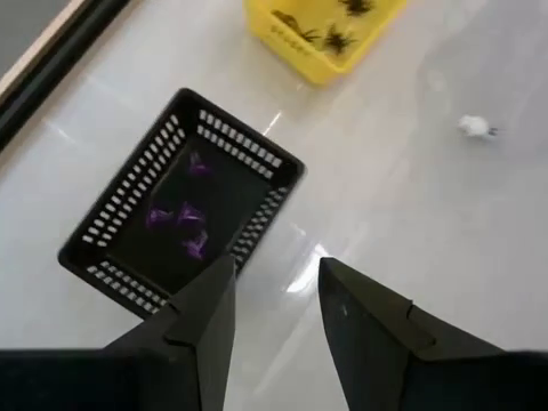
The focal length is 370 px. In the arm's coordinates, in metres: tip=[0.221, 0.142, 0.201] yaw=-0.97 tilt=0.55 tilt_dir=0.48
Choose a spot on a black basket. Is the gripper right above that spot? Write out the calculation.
Black basket: at (185, 210)
Where the gripper would land: (240, 279)
Gap right in the image ≈ -0.047 m
Gap up in the image ≈ 0.057 m
Image right, in the arm's axes = (cos(yaw), sin(yaw)) = (cos(-0.97), sin(-0.97)) = (0.565, -0.825)
Image up, in the arm's axes = (-sin(yaw), cos(yaw)) = (0.825, 0.565)
Move = gap right × image right + gap up × image up = -0.047 × (0.565, -0.825) + 0.057 × (0.825, 0.565) = (0.020, 0.071) m
New position = tip + move = (0.221, 0.142) + (0.020, 0.071) = (0.241, 0.213) m
Distance to move = √(0.020² + 0.071²) = 0.074 m
Lined up (within 0.02 m)? 0.074 ≥ 0.02, so no
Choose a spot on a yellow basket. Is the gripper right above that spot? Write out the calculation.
Yellow basket: at (329, 21)
Where the gripper would land: (240, 279)
Gap right in the image ≈ 0.083 m
Gap up in the image ≈ 0.240 m
Image right, in the arm's axes = (cos(yaw), sin(yaw)) = (cos(-0.97), sin(-0.97)) = (0.565, -0.825)
Image up, in the arm's axes = (-sin(yaw), cos(yaw)) = (0.825, 0.565)
Move = gap right × image right + gap up × image up = 0.083 × (0.565, -0.825) + 0.240 × (0.825, 0.565) = (0.245, 0.067) m
New position = tip + move = (0.221, 0.142) + (0.245, 0.067) = (0.466, 0.209) m
Distance to move = √(0.245² + 0.067²) = 0.254 m
Lined up (within 0.02 m)? 0.254 ≥ 0.02, so no
